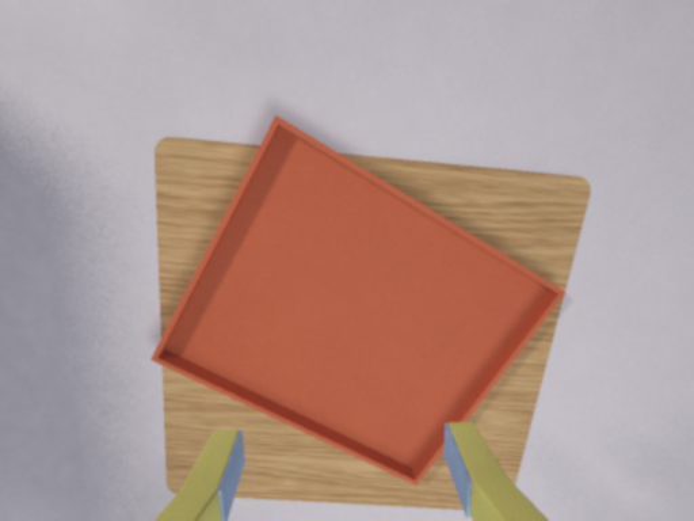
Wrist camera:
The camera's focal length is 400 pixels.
(1) Identify whichever of pixel [579, 383] and pixel [218, 198] lies farther from the camera.
Solution: pixel [579, 383]
(2) Tell me the distance from the camera to the tray near [350, 308]. Answer in centimeters. Roughly is fine.
Solution: 39
(3) Estimate the camera's range to pixel [437, 239]. Answer in centimeters. Roughly is fine.
Solution: 37
